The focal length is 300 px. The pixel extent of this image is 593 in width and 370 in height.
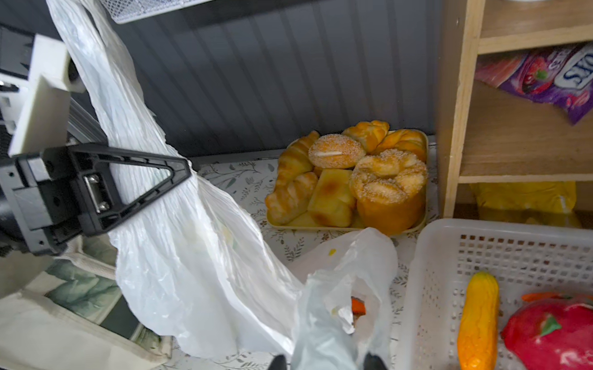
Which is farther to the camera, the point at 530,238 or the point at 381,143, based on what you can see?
the point at 381,143

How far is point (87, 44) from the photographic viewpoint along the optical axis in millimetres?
211

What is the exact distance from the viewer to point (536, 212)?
389 millimetres

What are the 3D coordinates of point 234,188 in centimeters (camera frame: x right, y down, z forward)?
(-13.7, 1.0, 70.5)

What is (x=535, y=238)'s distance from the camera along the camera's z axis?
1.038 ft

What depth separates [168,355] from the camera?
52.0cm

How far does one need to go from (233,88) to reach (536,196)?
0.573m

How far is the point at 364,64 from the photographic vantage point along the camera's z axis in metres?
0.536

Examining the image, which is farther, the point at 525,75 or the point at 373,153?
the point at 373,153

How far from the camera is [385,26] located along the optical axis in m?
0.478

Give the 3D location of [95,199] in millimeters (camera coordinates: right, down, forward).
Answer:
(-153, 11, 251)

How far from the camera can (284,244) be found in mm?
567

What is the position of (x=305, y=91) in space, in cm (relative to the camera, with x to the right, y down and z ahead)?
(2.2, -17.4, 61.3)

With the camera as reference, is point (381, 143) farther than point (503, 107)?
Yes

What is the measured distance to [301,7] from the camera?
1.618 feet

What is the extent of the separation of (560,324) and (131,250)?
41.0 centimetres

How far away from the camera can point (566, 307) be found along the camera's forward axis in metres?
0.276

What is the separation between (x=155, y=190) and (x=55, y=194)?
6.2 centimetres

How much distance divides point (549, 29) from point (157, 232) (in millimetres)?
336

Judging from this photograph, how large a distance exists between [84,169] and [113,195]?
0.088 feet

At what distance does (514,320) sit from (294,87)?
0.509 m

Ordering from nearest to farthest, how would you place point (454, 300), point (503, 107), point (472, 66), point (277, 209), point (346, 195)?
point (472, 66)
point (503, 107)
point (454, 300)
point (346, 195)
point (277, 209)

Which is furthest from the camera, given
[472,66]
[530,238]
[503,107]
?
[503,107]
